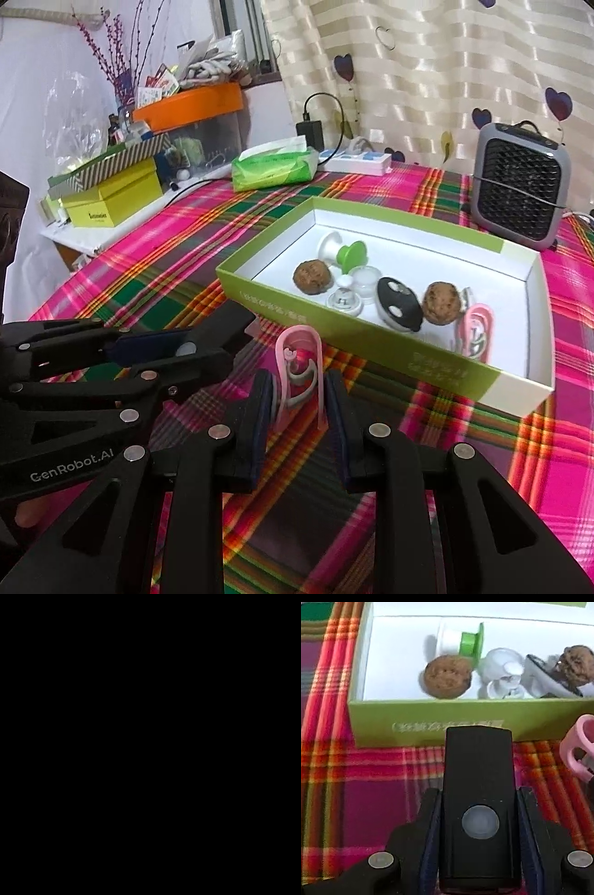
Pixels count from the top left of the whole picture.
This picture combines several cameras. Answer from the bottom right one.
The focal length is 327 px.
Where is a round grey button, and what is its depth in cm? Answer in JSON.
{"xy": [479, 810], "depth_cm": 10.9}
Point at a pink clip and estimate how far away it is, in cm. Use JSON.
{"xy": [590, 743], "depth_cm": 12.7}
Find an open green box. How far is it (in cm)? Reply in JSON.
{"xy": [426, 721], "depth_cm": 16.4}
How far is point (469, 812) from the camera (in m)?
0.108
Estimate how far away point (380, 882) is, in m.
0.070
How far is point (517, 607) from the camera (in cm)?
28.7
